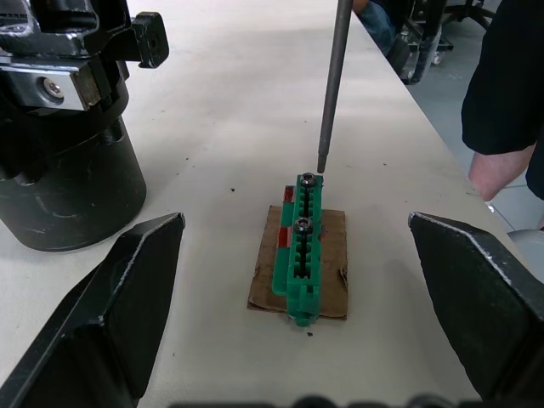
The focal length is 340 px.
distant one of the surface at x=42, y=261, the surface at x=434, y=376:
The surface at x=42, y=261
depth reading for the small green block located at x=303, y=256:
3.7 inches
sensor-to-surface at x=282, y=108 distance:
6.9 inches
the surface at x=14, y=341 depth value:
3.5 inches
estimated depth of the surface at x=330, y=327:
3.5 inches
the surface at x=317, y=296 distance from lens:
3.3 inches
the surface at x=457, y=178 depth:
5.2 inches
